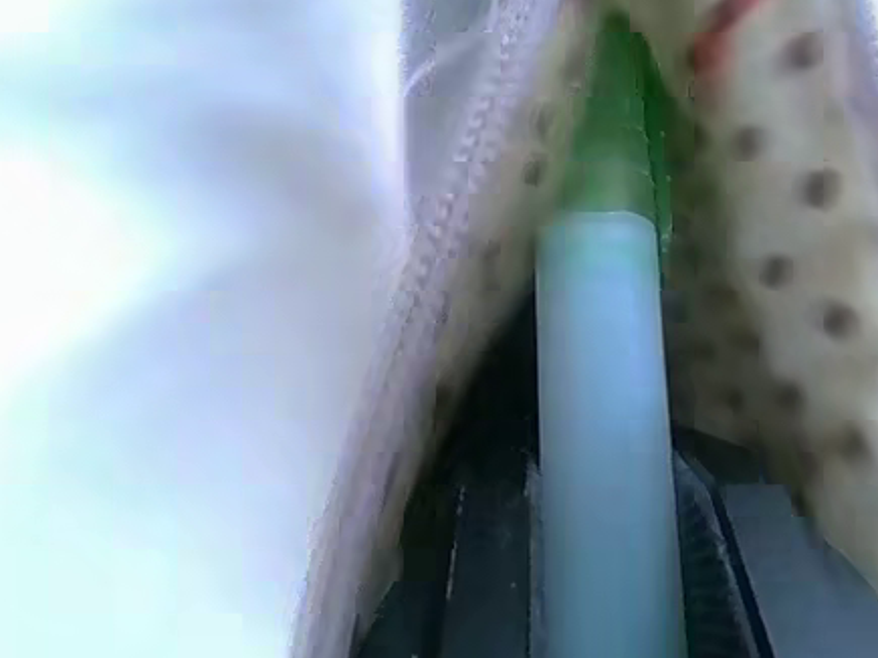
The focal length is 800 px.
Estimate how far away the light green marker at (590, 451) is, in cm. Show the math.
Physical size ~ 1.2 cm
Edges: (539, 454), (670, 447)
Size in the image = sqrt((670 - 539)**2 + (454 - 447)**2) = 131 px
Depth = focal length * physical size / size in the image = 800 * 1.2 / 131 = 7.3 cm
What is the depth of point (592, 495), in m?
0.068
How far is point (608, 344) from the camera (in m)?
0.072
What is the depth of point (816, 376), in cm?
7.7
